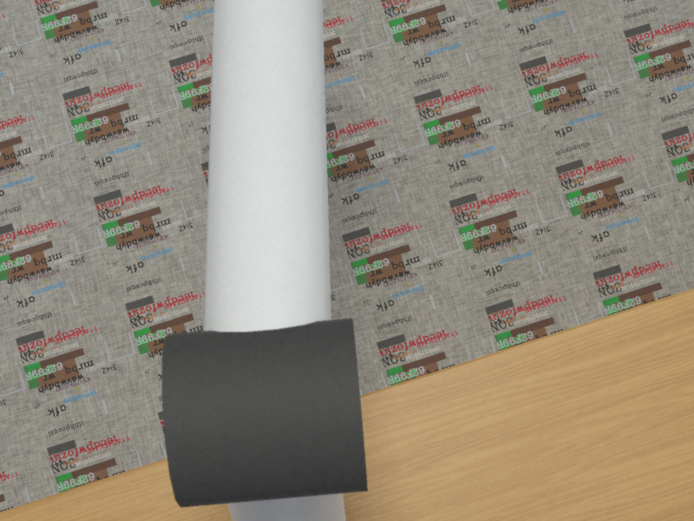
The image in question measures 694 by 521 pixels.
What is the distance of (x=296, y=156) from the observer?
0.696m

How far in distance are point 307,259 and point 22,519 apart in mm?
559

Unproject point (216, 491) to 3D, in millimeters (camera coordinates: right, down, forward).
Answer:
(-58, 102, 622)

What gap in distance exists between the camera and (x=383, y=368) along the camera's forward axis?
201.9 cm

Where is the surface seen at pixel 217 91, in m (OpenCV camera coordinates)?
(-0.068, -0.088, 0.733)

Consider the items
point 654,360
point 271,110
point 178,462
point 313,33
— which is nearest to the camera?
point 178,462

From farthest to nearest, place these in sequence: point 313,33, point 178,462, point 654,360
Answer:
point 654,360 → point 313,33 → point 178,462

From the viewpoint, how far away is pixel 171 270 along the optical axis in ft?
6.702

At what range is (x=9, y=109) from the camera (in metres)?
2.081

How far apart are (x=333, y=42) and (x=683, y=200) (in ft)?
1.857

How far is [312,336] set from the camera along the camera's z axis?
0.628 m

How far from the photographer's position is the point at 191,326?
6.660 ft

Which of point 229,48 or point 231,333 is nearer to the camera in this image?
point 231,333

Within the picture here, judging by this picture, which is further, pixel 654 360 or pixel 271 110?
pixel 654 360

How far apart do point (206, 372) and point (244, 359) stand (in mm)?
17

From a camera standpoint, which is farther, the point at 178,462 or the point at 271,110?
the point at 271,110

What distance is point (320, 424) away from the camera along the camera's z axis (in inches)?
23.91

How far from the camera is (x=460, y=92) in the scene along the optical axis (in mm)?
2082

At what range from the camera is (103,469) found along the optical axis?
199.9 cm

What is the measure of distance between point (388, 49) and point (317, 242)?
1.449 m

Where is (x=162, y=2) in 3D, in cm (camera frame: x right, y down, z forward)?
(-27.7, -38.8, 210.6)

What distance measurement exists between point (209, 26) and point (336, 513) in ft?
4.805

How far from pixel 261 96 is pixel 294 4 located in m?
0.069
